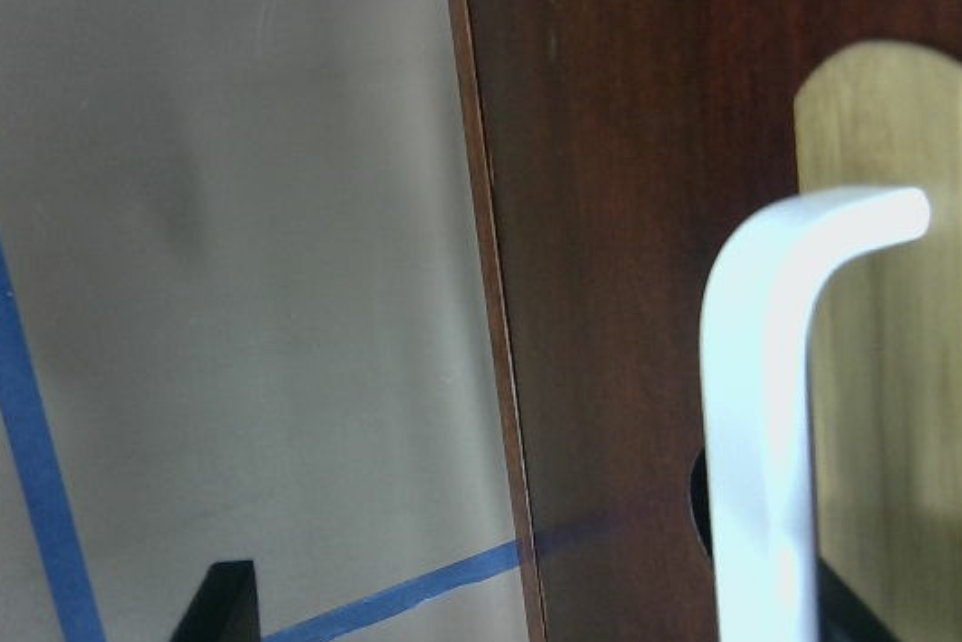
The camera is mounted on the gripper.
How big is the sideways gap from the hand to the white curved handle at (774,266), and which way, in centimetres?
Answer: Estimate: 3.4 centimetres to the right.
